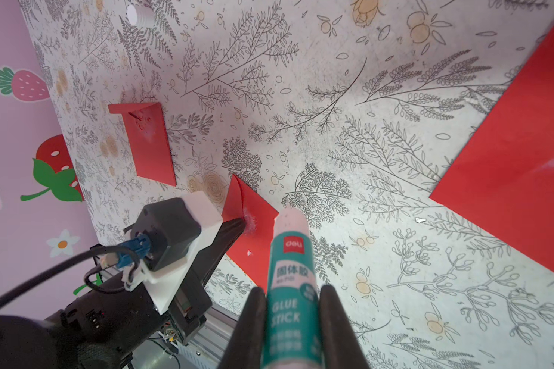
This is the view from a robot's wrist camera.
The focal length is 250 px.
**Suppose the planner mirrors the frame horizontally. Which side, right or left, holds the red envelope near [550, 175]?**
left

**Moving the red envelope away from the photo's centre by pulling: which side is the puller on, right or left?**
right

